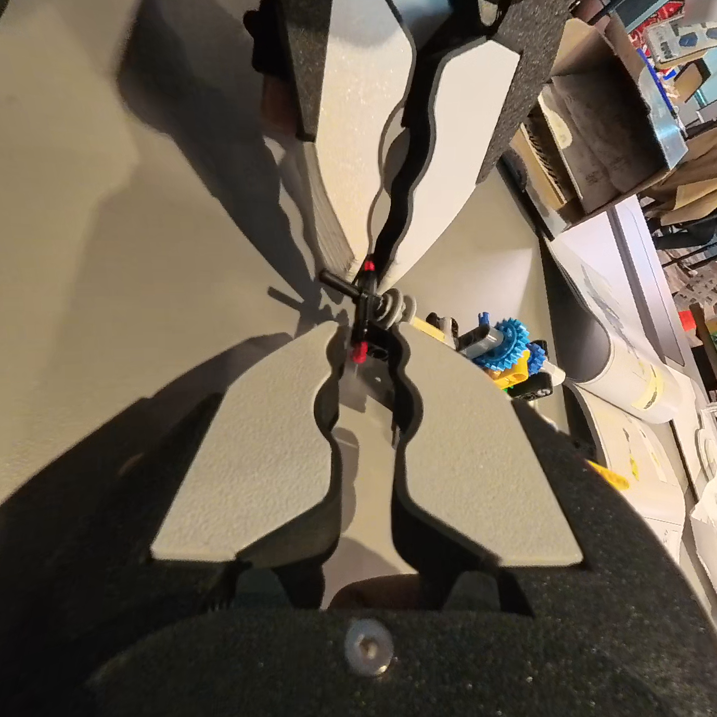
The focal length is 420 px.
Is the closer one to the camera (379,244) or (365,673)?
(365,673)

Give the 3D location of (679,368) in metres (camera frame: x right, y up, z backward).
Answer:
(0.406, -0.012, -0.520)

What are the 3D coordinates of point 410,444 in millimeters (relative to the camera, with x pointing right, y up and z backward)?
(10, -17, -83)

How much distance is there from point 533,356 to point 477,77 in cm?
10.4

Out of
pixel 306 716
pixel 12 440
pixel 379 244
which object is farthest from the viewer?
pixel 379 244

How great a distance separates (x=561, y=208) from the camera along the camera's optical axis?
42.4 cm

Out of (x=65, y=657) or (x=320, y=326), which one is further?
(x=320, y=326)

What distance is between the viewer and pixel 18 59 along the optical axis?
0.14 meters

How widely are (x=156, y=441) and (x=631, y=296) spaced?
1.774 ft

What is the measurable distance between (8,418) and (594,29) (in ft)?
1.60

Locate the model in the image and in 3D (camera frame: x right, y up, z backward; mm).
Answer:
[502,347], at (57, 5, -163)

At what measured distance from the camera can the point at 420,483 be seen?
0.07m

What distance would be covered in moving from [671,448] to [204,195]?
0.47 meters

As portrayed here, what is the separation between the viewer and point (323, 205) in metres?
0.14

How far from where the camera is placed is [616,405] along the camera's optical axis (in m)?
0.33

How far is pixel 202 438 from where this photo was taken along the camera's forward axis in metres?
0.08

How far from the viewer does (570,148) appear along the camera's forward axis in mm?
419

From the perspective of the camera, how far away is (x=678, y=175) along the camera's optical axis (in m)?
2.92
